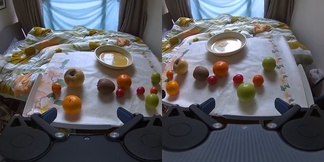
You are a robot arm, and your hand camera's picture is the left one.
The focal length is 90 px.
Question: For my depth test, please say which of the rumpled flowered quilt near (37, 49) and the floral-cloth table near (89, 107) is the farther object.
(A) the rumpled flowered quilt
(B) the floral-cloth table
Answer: (A) the rumpled flowered quilt

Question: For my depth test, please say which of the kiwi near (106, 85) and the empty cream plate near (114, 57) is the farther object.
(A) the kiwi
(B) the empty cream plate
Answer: (B) the empty cream plate

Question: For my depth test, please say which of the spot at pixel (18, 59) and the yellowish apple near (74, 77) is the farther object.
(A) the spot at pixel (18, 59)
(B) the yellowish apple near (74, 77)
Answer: (A) the spot at pixel (18, 59)

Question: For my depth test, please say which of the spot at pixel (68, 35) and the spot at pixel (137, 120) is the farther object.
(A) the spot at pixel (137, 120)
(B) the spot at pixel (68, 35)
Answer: (B) the spot at pixel (68, 35)

